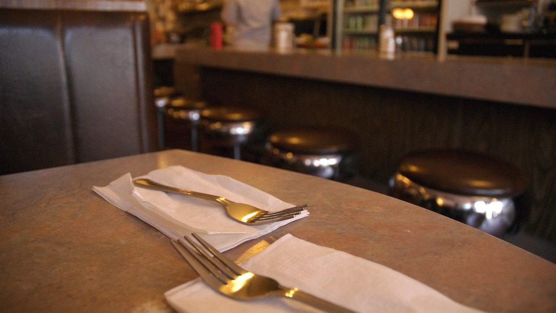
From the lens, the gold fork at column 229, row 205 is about 0.57 meters away.
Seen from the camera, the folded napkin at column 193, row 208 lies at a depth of 0.58 meters.
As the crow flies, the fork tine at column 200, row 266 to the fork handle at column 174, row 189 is 0.16 meters.
